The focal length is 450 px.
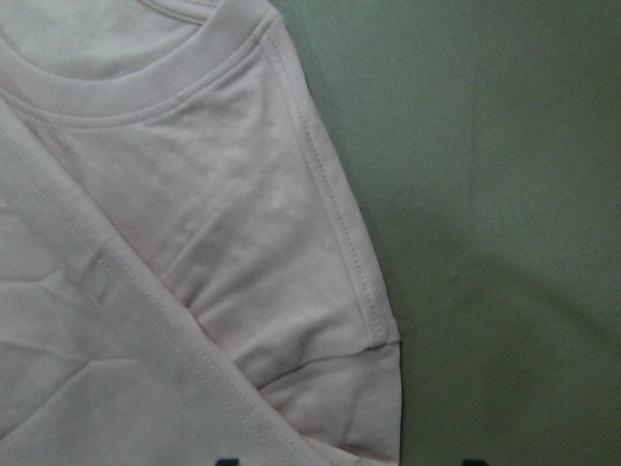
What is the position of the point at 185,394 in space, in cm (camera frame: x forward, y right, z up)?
(17.4, -4.9, -6.3)

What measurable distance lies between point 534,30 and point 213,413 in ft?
0.614

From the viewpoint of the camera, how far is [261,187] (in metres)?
0.176

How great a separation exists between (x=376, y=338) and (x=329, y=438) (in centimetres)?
4.1

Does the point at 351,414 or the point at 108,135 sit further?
the point at 108,135

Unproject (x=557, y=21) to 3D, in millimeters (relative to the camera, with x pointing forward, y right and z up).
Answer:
(165, 91, 77)

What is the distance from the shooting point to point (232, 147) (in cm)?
17.9

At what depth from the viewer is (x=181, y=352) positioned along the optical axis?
17.5 cm

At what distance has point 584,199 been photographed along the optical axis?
0.527ft

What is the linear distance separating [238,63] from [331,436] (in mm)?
149

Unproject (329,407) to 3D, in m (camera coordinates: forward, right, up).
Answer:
(0.168, 0.007, -0.066)

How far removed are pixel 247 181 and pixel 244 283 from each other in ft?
0.133

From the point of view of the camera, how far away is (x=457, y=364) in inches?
6.45

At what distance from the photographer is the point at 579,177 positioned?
6.34 inches

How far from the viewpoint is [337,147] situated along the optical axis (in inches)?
6.86

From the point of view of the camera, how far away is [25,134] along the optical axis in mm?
191

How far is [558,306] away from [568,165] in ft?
0.167

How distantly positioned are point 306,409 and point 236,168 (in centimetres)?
9.6

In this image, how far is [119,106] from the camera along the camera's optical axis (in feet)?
0.613

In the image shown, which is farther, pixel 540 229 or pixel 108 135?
pixel 108 135
